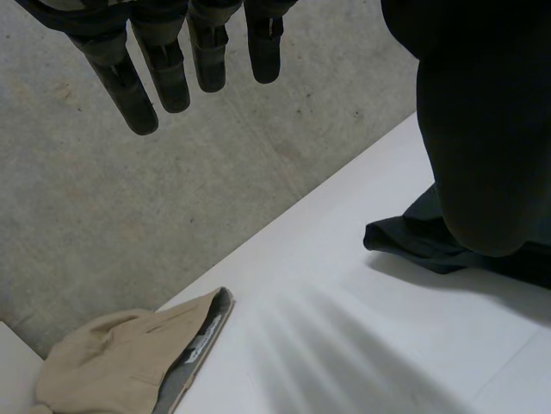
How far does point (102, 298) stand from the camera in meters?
0.631

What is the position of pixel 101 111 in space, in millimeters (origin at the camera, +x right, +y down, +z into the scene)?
(-312, -175, 598)

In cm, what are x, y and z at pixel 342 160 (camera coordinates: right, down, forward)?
(14.5, -10.8, 74.4)

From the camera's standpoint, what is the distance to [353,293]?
12.45 inches

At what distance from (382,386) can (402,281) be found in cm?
9.9

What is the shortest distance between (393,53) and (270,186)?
410 millimetres

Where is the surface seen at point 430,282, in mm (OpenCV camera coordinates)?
(123, 58, 270)

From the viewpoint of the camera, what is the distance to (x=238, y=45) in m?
0.656

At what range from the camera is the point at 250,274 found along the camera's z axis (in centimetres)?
51.5

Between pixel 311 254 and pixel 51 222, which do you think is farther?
pixel 51 222

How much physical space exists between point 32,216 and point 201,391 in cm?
46.8

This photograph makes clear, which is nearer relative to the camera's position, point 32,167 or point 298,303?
point 298,303

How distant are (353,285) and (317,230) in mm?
184

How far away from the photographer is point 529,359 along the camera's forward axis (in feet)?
0.583

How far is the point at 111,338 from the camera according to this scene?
55.1 centimetres

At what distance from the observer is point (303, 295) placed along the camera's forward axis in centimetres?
36.7

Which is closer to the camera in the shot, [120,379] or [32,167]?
[120,379]

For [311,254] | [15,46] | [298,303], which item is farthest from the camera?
[15,46]

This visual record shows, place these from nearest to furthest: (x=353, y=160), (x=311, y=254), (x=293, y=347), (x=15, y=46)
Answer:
(x=293, y=347)
(x=311, y=254)
(x=15, y=46)
(x=353, y=160)

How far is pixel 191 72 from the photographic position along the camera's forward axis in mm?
634

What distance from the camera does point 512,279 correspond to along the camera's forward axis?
227 mm

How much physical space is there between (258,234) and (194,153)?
20.3 centimetres

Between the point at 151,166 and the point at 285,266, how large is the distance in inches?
13.32
